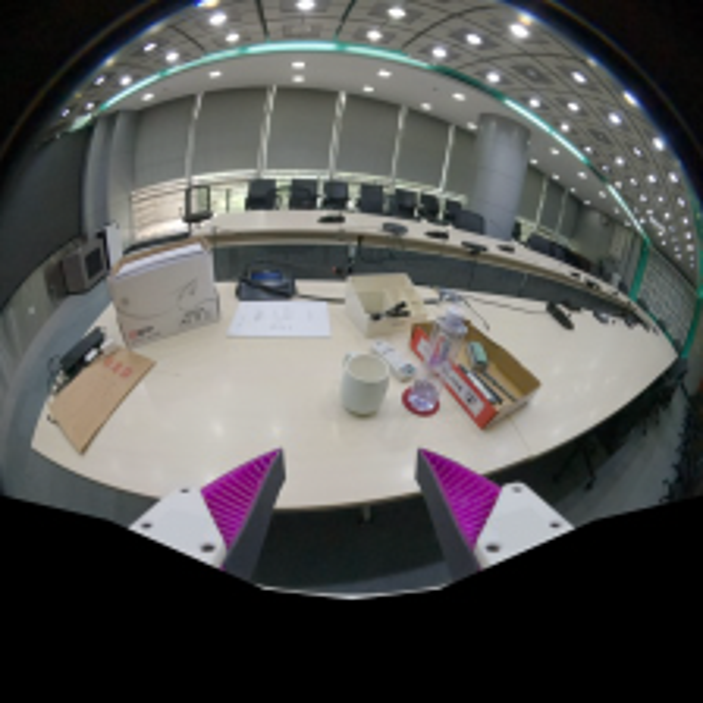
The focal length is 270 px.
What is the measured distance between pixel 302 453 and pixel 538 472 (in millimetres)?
1732

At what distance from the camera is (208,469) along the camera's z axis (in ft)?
1.302

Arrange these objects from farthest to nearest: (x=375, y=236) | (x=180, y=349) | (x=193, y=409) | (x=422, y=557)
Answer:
(x=375, y=236)
(x=422, y=557)
(x=180, y=349)
(x=193, y=409)

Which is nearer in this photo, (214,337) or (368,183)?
(214,337)

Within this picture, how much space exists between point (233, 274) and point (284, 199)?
3.208 metres

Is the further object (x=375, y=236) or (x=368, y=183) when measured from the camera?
(x=368, y=183)

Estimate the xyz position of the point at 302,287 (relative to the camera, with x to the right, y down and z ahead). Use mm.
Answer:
(-190, -237, 1004)

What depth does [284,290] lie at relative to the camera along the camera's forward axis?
910 millimetres

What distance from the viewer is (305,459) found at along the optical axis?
45.3cm

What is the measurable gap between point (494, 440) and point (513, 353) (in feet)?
1.428

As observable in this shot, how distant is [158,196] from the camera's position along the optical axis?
347.5cm

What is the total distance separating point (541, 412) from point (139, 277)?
1.126 meters

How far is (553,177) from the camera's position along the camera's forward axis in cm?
513.7

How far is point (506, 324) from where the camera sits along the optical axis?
1.006 m

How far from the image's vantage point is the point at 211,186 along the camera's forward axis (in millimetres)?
3936

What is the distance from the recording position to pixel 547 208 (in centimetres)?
621.2

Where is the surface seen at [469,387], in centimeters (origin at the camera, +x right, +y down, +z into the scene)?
(26.3, 8.5, 58.0)

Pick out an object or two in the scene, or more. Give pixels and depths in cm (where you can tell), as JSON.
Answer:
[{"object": "beige counter", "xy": [221, 393], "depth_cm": 54.1}, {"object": "small white cup", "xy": [368, 381]}]
